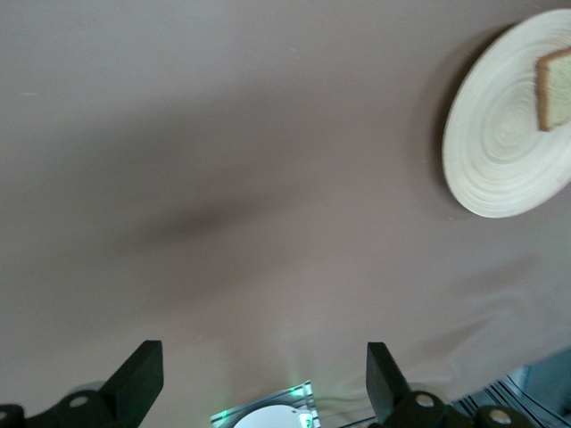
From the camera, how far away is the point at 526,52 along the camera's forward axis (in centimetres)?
46.2

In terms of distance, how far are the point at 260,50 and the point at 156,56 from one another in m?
0.112

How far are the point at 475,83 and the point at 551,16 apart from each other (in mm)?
125

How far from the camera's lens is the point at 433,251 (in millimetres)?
608

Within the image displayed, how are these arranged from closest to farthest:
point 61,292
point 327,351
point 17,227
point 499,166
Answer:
point 17,227, point 61,292, point 499,166, point 327,351

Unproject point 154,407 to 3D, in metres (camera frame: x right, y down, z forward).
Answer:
(-0.224, 0.317, 0.574)

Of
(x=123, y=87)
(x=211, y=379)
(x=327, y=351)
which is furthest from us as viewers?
(x=327, y=351)

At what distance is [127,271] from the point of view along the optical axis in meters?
0.452

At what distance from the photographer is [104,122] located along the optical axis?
0.372 meters

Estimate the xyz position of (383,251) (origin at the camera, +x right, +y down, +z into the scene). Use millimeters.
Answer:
(157, 56, 573)

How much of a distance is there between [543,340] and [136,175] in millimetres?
986

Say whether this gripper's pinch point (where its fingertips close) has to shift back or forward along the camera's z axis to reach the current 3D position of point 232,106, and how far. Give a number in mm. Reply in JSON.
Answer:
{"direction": "forward", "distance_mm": 242}

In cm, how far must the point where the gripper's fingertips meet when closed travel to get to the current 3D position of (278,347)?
46.2

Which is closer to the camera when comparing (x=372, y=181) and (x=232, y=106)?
(x=232, y=106)

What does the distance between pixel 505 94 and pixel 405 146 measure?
15.7cm

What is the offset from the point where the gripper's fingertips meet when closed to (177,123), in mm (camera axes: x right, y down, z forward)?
(-116, -171, 231)

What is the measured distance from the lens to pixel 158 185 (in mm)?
417

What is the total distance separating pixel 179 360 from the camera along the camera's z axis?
0.546 metres

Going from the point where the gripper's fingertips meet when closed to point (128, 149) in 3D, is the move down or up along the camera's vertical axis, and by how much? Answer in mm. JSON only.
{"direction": "up", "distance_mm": 140}

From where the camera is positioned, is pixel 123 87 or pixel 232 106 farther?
pixel 232 106

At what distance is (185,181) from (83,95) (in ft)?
0.451

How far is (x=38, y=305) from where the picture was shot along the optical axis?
43.9 centimetres

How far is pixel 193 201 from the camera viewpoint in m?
0.438

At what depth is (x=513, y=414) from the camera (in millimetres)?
94

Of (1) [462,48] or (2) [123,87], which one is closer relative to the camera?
(2) [123,87]

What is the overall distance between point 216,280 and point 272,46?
1.041 feet

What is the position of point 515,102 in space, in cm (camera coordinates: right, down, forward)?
(33.1, -16.9, 49.9)
